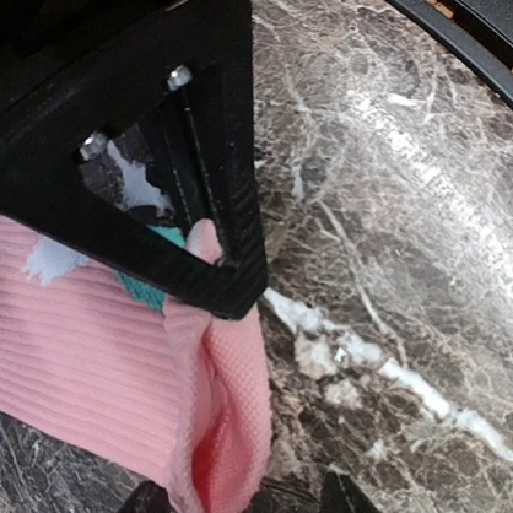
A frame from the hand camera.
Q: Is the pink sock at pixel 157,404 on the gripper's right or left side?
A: left
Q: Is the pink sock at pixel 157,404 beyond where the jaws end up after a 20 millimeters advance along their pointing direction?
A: yes
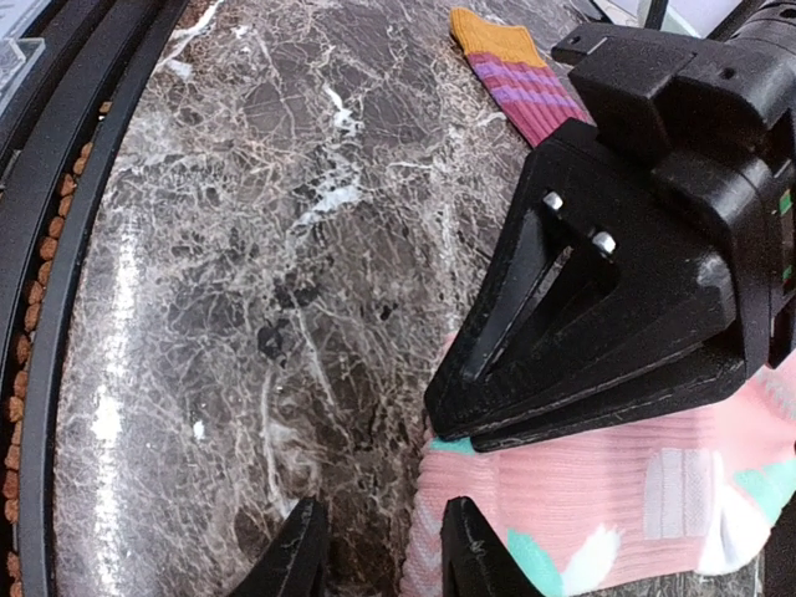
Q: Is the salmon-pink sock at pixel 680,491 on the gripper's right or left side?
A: right
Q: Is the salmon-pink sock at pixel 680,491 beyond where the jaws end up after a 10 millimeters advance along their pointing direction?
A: yes
